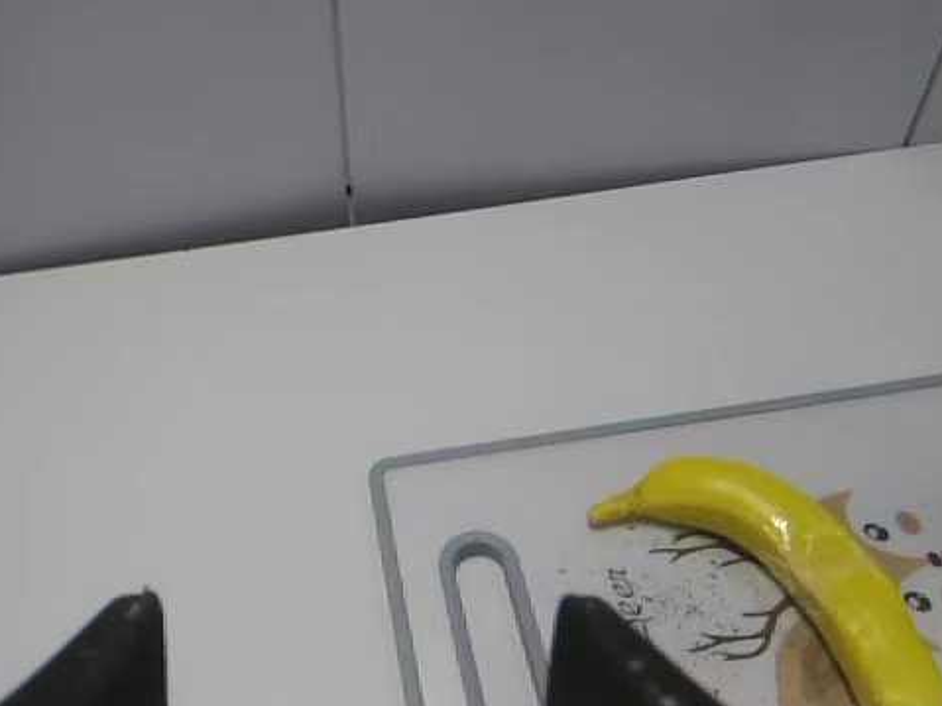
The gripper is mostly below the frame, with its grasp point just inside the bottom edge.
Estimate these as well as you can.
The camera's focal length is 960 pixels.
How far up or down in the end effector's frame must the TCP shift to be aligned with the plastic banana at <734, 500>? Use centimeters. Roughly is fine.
down by 13 centimeters
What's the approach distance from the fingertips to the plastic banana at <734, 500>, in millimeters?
314 millimeters
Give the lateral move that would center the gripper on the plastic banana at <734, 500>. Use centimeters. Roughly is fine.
right by 18 centimeters
